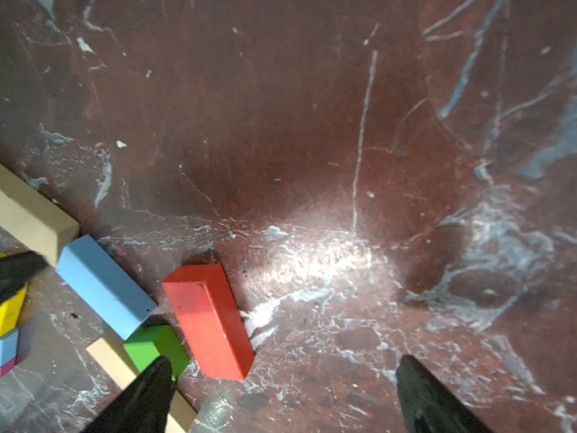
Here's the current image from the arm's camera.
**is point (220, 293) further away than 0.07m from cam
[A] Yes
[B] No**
[A]

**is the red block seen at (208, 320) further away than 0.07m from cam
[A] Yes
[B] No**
[A]

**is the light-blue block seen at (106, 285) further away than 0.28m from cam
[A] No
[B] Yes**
[A]

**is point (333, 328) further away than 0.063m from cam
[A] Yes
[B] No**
[A]

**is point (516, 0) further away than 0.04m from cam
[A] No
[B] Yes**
[B]

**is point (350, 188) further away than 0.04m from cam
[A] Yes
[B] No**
[A]

